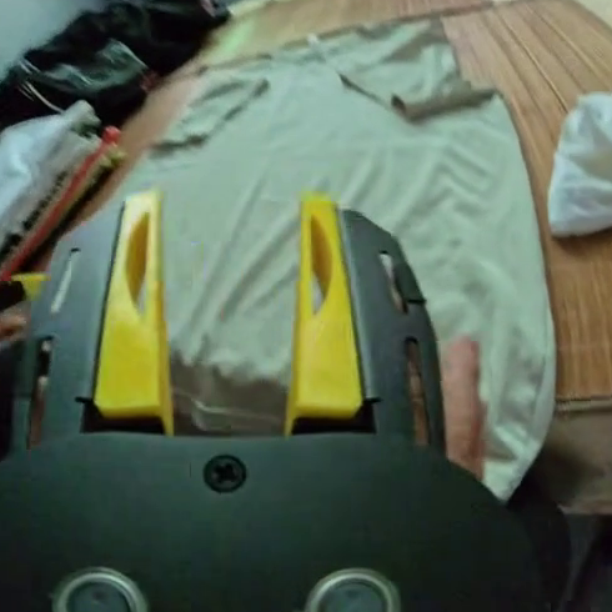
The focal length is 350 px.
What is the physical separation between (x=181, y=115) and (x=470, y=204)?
655 mm

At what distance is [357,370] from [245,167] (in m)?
0.468

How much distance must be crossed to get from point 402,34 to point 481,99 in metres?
0.301

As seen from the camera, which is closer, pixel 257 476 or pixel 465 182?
pixel 257 476

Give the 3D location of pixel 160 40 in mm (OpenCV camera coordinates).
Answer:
(-479, -895, 879)

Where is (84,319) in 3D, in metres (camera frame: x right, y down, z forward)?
(-0.050, 0.005, 0.070)

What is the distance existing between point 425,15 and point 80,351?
0.870 metres

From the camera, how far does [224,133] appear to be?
562mm

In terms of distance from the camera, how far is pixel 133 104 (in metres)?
0.816

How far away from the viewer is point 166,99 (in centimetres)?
78.6

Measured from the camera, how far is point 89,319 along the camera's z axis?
70 mm

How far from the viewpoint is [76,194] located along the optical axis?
58.5 cm

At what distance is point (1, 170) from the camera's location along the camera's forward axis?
514 mm

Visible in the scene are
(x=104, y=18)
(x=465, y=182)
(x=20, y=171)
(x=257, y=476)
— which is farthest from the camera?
(x=104, y=18)

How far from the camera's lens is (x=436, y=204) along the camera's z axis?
332 millimetres

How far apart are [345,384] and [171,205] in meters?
0.497

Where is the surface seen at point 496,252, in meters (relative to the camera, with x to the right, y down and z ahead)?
(0.165, -0.036, 0.281)

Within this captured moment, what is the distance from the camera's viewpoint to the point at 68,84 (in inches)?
28.51

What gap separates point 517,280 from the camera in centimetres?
26.0

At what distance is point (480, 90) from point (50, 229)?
0.780m

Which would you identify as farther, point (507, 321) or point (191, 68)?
point (191, 68)

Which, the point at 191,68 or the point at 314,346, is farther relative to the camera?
the point at 191,68

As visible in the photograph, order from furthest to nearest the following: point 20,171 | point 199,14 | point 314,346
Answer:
point 199,14 > point 20,171 > point 314,346
